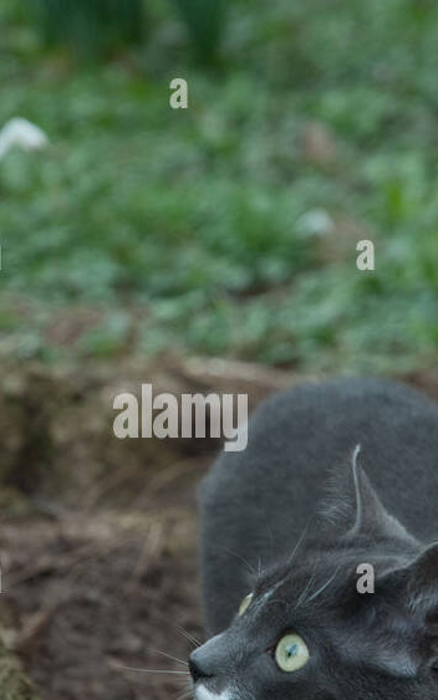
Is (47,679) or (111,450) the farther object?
(111,450)

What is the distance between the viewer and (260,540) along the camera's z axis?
113 inches

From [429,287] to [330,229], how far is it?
20.6 inches

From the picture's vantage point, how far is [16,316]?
4.70 metres

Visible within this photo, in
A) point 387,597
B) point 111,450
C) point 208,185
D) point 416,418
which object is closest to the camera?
point 387,597

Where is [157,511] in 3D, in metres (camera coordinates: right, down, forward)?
(-0.14, 0.37, 3.88)

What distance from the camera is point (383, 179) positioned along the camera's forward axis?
573 centimetres

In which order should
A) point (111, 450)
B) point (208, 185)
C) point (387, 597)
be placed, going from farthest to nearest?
point (208, 185), point (111, 450), point (387, 597)

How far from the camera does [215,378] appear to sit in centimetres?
427

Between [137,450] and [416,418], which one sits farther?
[137,450]

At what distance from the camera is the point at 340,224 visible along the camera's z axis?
5484 mm

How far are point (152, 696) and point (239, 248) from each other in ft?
7.05

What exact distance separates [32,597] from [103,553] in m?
0.24

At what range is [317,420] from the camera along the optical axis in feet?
9.75

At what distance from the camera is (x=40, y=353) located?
4479 millimetres

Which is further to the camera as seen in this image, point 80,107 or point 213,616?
point 80,107

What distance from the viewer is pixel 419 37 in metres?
7.07

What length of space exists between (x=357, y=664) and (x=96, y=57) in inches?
183

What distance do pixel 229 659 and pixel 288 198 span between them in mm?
3253

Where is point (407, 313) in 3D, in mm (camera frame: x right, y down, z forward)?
(530, -100, 4862)

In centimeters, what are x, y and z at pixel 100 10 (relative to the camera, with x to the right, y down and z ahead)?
(-45, -127, 652)

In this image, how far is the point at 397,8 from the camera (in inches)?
291

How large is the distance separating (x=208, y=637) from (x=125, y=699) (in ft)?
0.74
